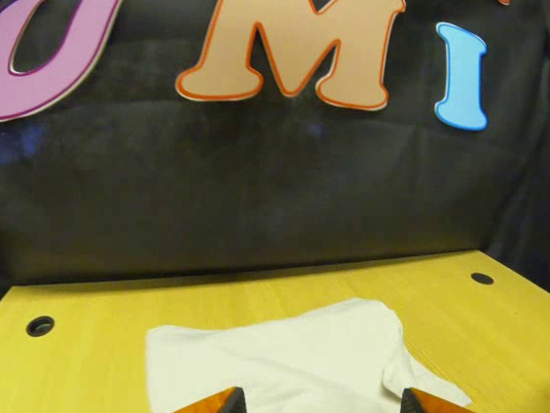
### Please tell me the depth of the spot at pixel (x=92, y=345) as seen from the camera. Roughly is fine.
Around 14 inches.

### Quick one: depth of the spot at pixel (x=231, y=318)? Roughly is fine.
Around 17 inches.

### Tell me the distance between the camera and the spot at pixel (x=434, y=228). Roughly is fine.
Around 24 inches.

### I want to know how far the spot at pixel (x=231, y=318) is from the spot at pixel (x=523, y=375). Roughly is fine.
Around 18 inches.

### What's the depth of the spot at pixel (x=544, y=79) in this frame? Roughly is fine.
Around 24 inches.

